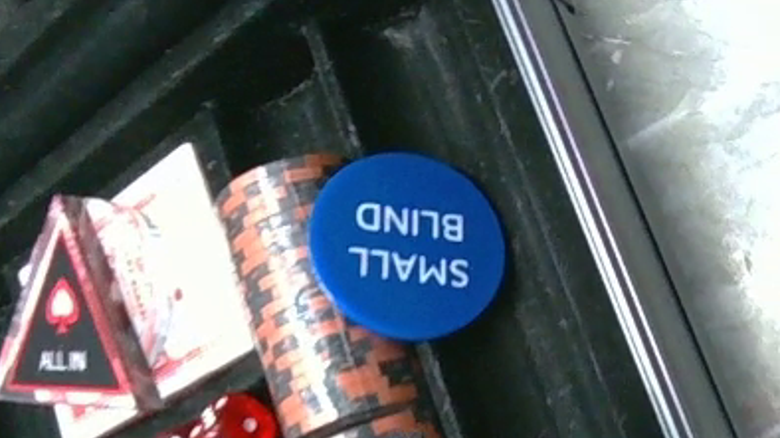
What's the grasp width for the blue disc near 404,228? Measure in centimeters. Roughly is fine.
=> I'd estimate 5 cm.
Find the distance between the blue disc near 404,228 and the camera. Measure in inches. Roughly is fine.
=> Close to 8 in.
